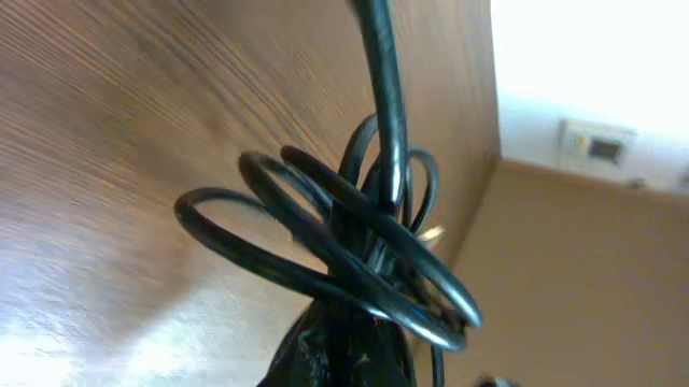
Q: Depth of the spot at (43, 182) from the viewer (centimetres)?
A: 15.9 cm from the camera.
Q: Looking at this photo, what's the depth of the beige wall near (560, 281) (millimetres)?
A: 809 mm or so.
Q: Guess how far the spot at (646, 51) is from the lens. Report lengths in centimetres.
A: I'd estimate 50.8 cm.
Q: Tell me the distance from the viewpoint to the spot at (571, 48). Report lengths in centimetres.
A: Its depth is about 56.4 cm.
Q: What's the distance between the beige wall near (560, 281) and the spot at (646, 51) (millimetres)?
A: Around 515 mm.
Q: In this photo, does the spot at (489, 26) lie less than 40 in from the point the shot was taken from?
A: yes
